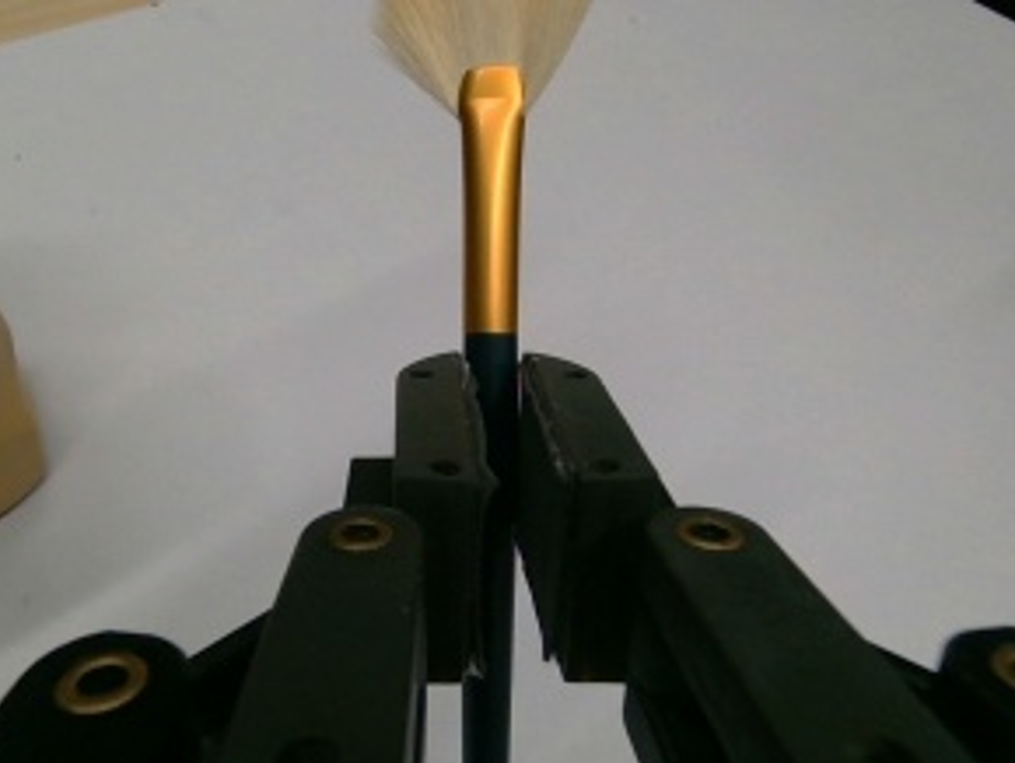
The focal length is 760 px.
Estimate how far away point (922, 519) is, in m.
0.222
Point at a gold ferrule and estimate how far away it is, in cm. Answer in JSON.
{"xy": [488, 99], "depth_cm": 8.9}
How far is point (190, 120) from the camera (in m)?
0.284
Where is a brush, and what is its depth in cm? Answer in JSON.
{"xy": [481, 47], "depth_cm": 9.1}
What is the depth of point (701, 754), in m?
0.066
